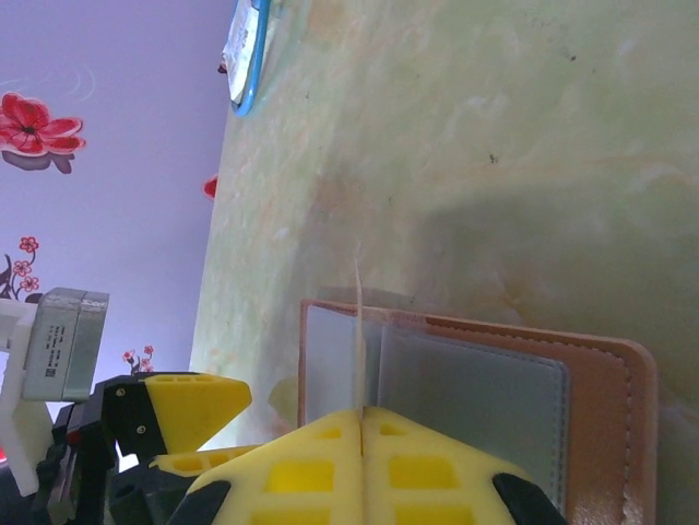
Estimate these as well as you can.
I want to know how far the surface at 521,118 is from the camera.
114 millimetres
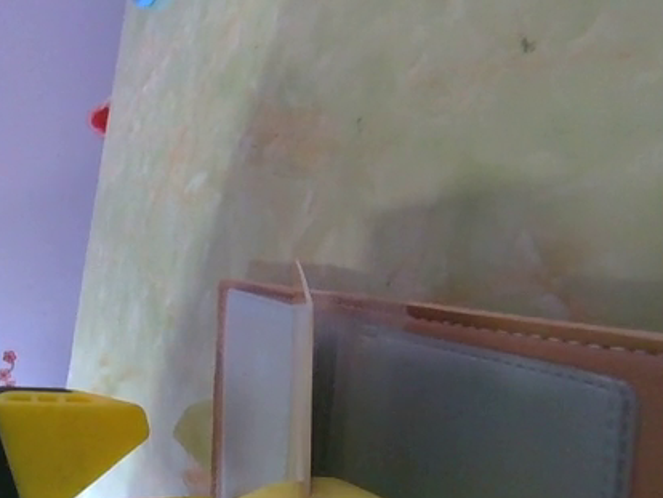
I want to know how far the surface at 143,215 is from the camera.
353 millimetres
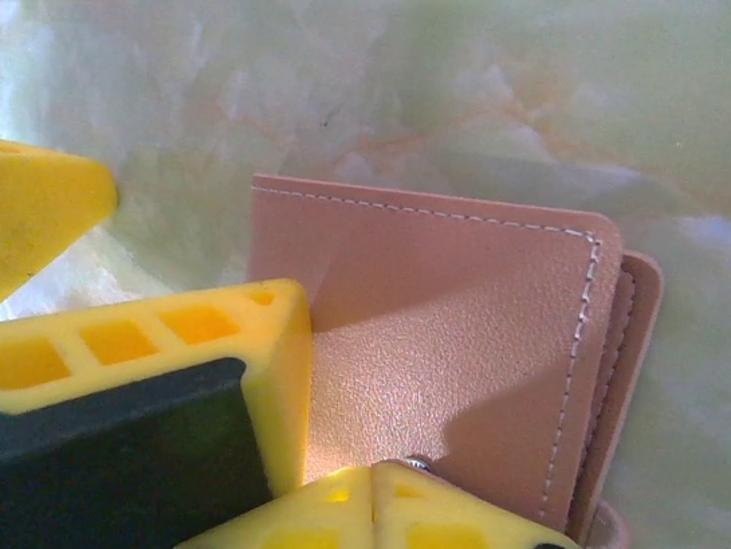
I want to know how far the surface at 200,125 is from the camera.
135 millimetres
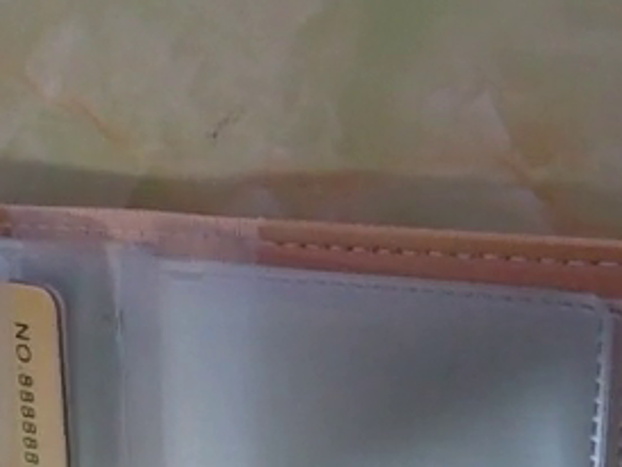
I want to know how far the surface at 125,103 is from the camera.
129 millimetres
